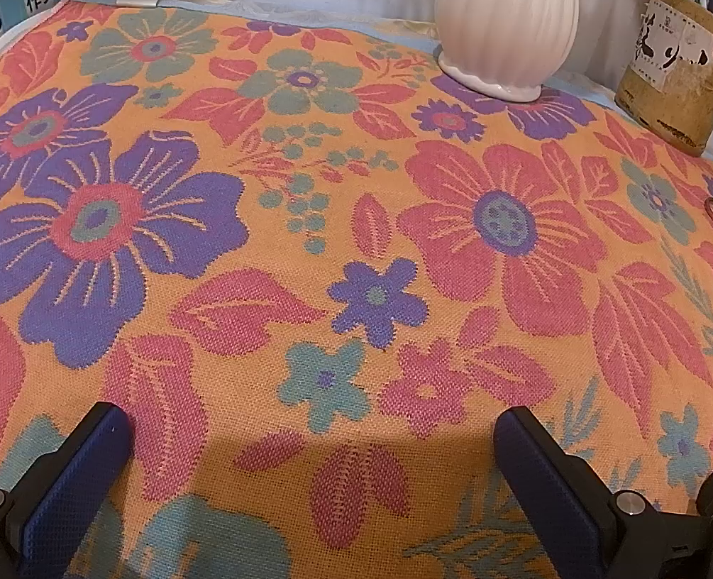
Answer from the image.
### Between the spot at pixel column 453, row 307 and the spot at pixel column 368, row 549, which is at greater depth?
spot at pixel column 453, row 307

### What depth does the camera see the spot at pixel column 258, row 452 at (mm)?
108

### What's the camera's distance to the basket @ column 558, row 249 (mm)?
Not in view.

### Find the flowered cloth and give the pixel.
column 314, row 249

